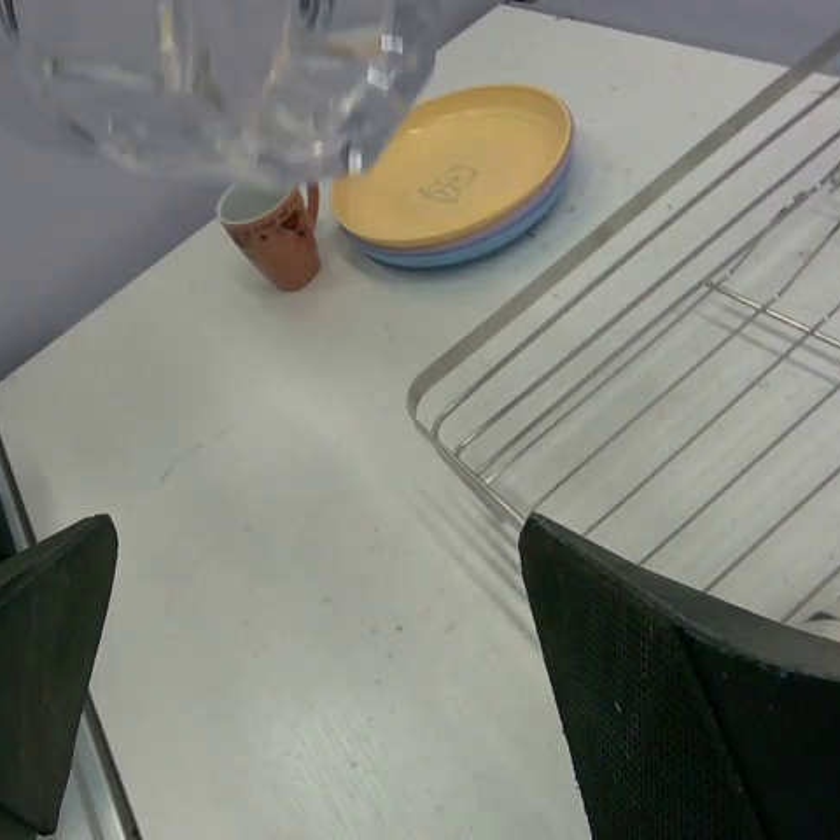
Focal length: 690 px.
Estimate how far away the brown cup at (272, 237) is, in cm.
57.4
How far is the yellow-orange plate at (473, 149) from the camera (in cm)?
53.2
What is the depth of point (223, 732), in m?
0.401
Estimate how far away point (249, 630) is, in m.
0.433
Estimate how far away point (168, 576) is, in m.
0.481
